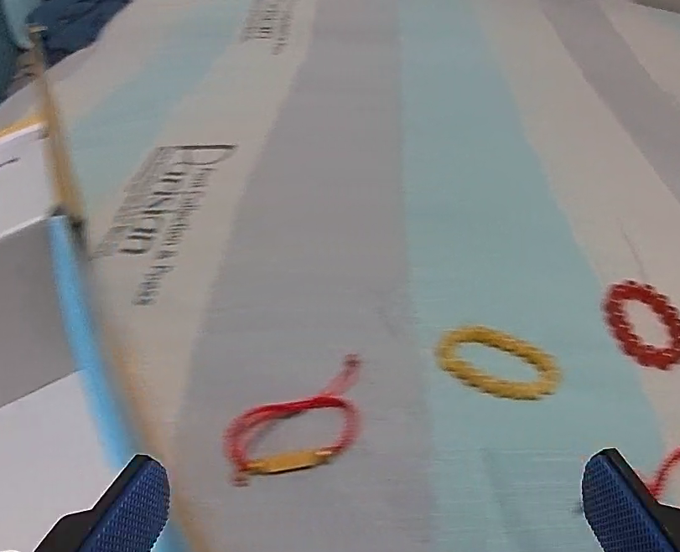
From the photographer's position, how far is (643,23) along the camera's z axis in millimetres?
890

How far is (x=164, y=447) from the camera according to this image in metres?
0.283

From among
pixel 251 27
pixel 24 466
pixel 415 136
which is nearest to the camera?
pixel 24 466

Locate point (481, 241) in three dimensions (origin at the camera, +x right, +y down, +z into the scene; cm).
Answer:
(11.7, -3.0, 41.7)

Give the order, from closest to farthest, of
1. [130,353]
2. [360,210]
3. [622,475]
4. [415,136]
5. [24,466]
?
[622,475] < [24,466] < [130,353] < [360,210] < [415,136]

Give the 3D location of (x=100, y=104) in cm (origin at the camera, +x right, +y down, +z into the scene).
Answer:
(-37.0, -27.0, 70.5)

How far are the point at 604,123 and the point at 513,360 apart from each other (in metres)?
0.444

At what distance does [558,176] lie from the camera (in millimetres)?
496

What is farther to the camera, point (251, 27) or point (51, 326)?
point (251, 27)

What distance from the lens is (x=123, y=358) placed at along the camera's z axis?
33.4cm

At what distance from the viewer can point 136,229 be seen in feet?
1.486

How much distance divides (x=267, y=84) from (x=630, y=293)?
0.556m

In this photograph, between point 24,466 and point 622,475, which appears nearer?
point 622,475

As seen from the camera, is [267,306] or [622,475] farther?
[267,306]

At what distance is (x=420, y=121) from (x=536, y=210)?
20.6 cm

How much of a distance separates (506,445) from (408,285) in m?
0.145

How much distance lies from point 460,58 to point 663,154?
0.349 metres

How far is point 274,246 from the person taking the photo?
420 mm

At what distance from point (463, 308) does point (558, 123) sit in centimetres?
36.6

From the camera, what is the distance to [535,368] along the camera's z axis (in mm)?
314

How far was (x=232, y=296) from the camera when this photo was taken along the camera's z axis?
0.376 metres

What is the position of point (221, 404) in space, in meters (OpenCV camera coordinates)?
(-0.073, 0.077, 0.304)

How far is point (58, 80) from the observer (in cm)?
82.3
